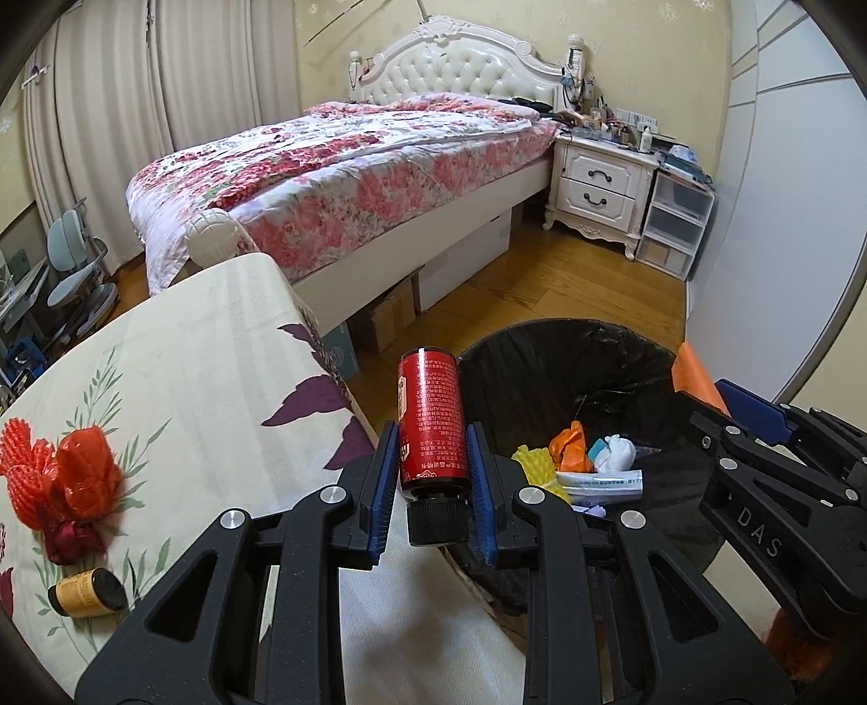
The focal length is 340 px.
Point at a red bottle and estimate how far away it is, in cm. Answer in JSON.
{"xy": [434, 478], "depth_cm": 9.6}
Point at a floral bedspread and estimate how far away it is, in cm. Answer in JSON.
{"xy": [323, 182], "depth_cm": 58.4}
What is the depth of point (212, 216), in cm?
39.8
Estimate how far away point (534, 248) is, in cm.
156.1
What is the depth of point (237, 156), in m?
0.828
